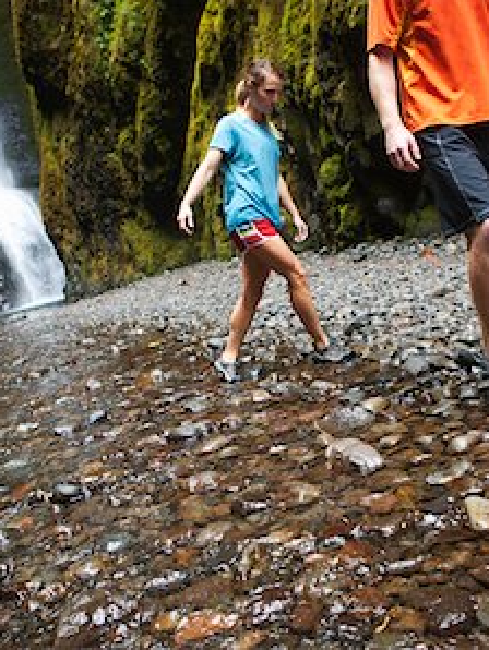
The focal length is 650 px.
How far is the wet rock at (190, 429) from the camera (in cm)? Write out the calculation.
Edges: (164, 433), (211, 427)
Real span ≈ 26.2 cm
Apparent span = √((211 − 164)² + (433 − 427)²) = 47 px
Depth = focal length × real span / apparent span = 650 × 26.2 / 47 = 362.3 cm
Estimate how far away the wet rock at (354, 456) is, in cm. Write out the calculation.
Edges: (331, 440), (381, 468)
Real span ≈ 25.5 cm
Apparent span = √((381 − 331)² + (468 − 440)²) = 57 px
Depth = focal length × real span / apparent span = 650 × 25.5 / 57 = 290.8 cm
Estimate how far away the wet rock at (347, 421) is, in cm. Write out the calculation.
Edges: (322, 428), (369, 410)
Real span ≈ 26.0 cm
Apparent span = √((369 − 322)² + (428 − 410)²) = 50 px
Depth = focal length × real span / apparent span = 650 × 26.0 / 50 = 338.0 cm
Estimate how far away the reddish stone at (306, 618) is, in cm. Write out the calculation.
Edges: (306, 597), (306, 634)
Real span ≈ 10.7 cm
Apparent span = 634 − 597 = 37 px
Depth = focal length × real span / apparent span = 650 × 10.7 / 37 = 188.0 cm
